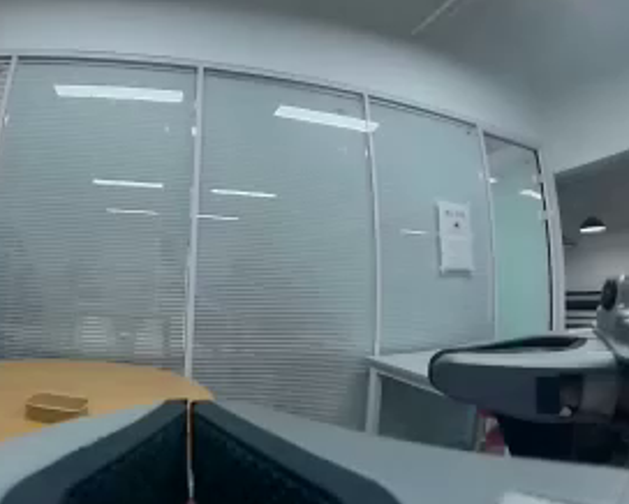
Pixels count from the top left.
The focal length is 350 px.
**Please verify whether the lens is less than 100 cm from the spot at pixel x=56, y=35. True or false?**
false

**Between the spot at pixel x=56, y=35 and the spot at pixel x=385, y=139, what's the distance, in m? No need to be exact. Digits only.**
2.20

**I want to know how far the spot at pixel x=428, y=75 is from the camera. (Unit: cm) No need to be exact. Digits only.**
273

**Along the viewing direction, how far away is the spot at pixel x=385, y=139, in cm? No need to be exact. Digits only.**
238

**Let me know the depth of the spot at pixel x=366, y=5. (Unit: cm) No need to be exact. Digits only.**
252

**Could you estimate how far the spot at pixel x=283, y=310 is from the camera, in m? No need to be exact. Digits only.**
1.91

